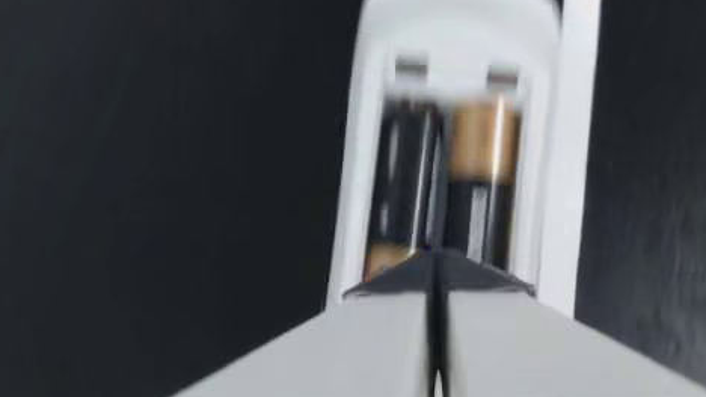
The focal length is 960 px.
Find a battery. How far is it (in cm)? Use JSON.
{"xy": [484, 144], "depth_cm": 21.1}
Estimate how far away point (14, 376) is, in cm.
22.5
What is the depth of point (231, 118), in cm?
23.6
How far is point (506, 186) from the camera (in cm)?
21.2
